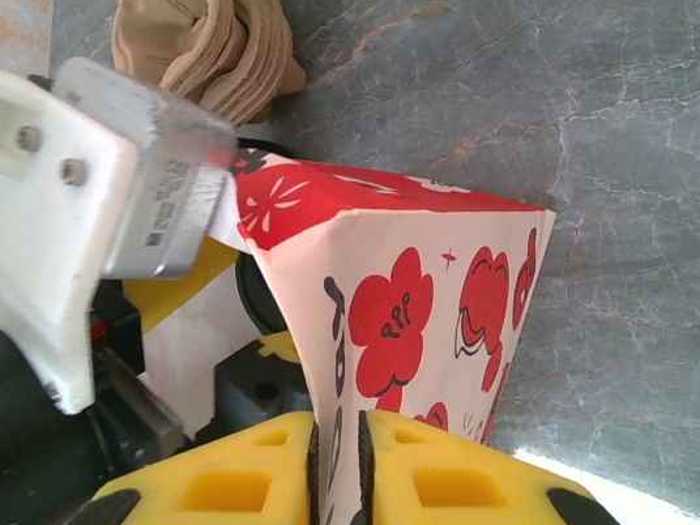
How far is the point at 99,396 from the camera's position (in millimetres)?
129

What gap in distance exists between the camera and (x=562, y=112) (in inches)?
11.76

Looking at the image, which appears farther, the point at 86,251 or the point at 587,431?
the point at 587,431

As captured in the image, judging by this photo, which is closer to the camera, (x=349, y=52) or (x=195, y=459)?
(x=195, y=459)

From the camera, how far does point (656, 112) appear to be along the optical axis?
0.273 m

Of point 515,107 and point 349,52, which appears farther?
point 349,52

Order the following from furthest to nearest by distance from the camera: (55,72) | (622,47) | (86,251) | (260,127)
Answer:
1. (55,72)
2. (260,127)
3. (622,47)
4. (86,251)

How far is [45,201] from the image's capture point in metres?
0.108

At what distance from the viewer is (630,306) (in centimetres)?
28.7

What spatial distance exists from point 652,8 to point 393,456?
0.987ft

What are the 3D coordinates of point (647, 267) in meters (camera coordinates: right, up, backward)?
(0.163, -0.002, -0.281)

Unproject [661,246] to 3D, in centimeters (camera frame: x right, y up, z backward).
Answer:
(16.8, 0.9, -27.7)

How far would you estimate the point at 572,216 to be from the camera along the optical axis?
0.300 metres

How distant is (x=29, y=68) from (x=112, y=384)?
706 millimetres

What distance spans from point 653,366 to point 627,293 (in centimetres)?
4.2

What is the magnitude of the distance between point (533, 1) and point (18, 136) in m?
0.297

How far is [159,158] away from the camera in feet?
0.353

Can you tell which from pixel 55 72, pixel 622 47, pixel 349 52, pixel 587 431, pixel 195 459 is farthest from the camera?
pixel 55 72

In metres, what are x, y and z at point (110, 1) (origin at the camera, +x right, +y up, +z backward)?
(-0.258, 0.280, -0.529)

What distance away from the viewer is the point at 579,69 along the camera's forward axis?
0.292m

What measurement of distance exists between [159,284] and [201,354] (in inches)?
10.95

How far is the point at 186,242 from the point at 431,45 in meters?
0.272

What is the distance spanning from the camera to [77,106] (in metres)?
0.104
